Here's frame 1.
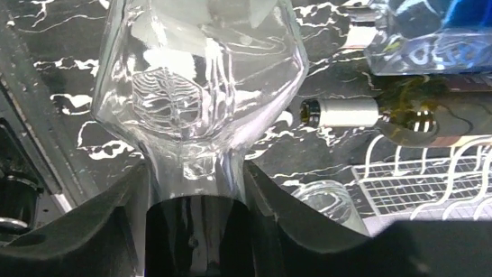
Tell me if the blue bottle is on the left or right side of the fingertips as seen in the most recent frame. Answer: right
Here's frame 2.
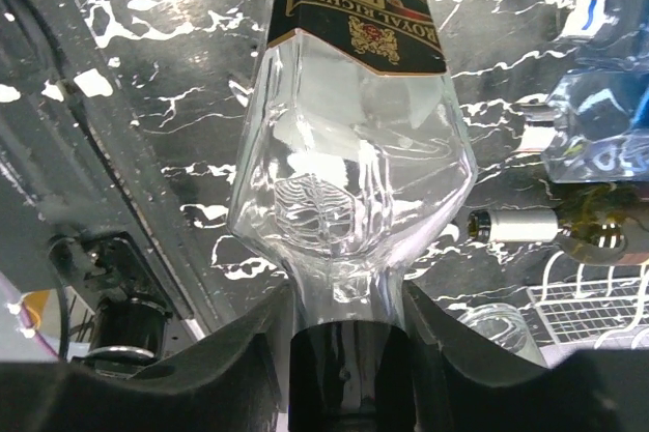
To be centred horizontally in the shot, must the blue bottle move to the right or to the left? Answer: left
